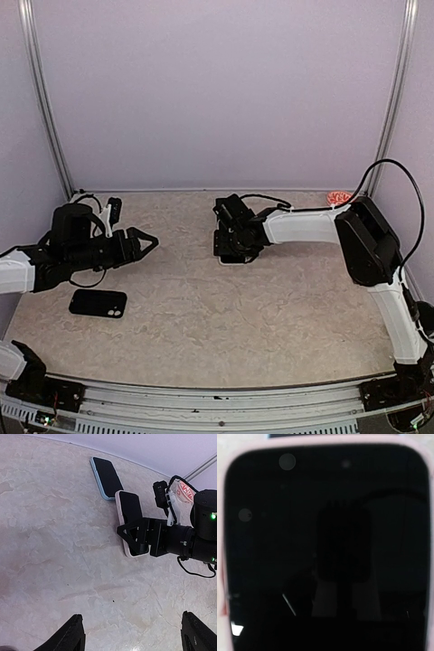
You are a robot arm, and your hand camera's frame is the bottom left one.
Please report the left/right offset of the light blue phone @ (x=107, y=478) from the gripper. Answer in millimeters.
The left/right gap between the gripper fingers and the light blue phone @ (x=107, y=478) measures 62 mm left.
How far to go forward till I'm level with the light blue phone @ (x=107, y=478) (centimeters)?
The light blue phone @ (x=107, y=478) lies ahead of the gripper tips, along the gripper axis, by 36.5 cm.
